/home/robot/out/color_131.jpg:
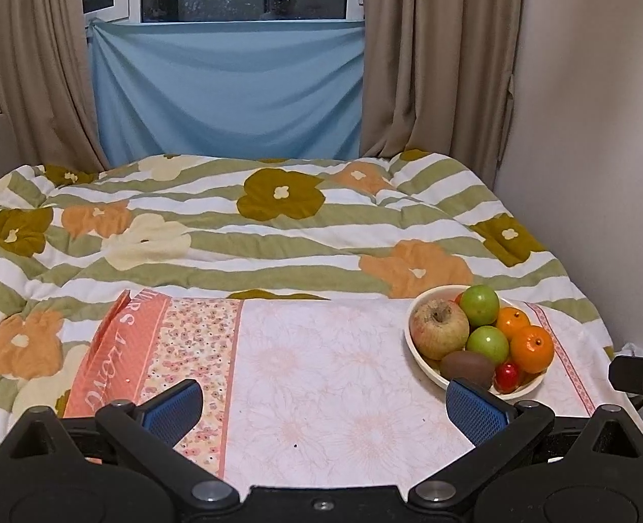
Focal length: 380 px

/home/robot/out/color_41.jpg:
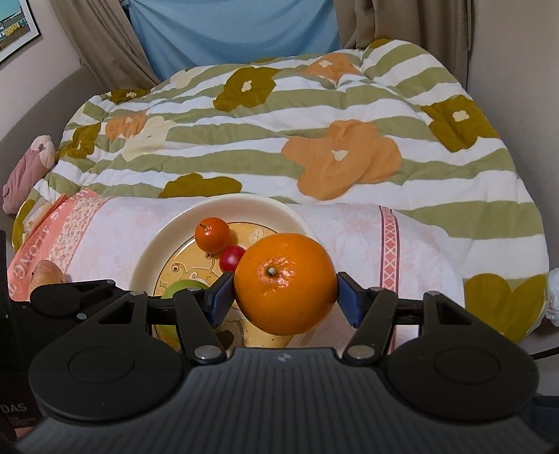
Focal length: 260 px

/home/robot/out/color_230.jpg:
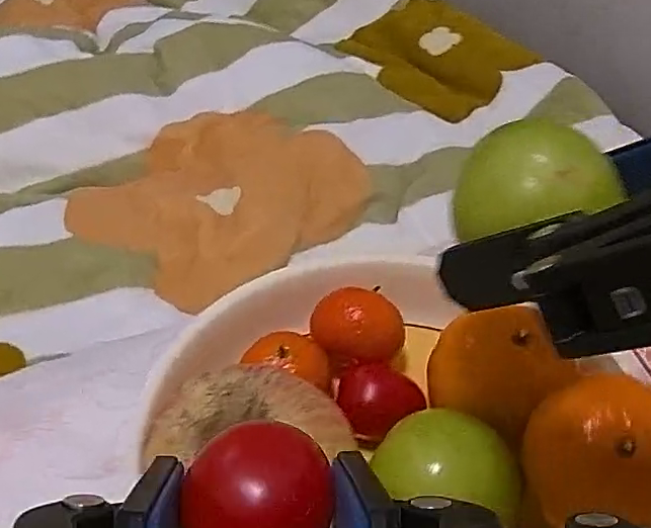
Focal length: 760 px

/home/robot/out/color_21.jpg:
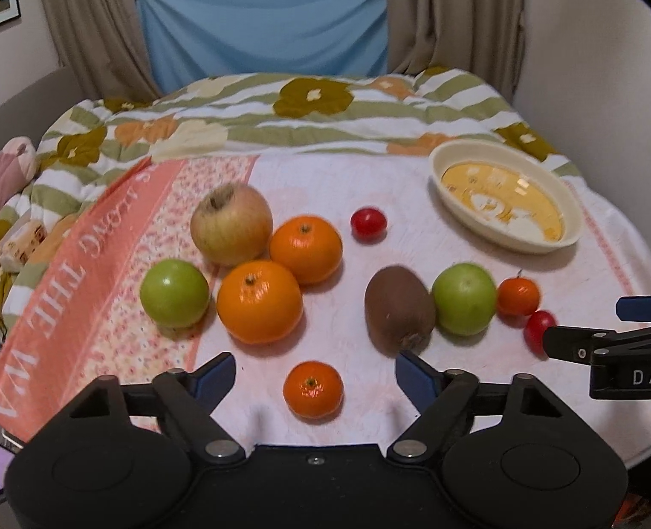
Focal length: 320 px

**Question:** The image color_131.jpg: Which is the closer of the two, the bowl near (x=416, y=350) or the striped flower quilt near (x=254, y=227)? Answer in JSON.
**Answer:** {"value": "bowl"}

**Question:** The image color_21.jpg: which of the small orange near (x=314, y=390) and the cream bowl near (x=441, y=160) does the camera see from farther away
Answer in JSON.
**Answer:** {"value": "cream bowl"}

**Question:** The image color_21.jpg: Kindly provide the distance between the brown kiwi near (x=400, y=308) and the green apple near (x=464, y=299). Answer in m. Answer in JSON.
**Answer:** {"value_m": 0.047}

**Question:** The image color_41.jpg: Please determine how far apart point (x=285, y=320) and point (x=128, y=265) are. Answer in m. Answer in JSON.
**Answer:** {"value_m": 0.274}

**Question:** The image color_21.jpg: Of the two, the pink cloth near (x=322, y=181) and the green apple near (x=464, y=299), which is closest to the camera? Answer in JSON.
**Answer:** {"value": "green apple"}

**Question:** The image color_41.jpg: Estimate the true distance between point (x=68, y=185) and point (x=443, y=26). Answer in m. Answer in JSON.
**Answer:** {"value_m": 1.786}

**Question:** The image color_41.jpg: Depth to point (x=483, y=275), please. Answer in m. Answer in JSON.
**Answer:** {"value_m": 0.347}

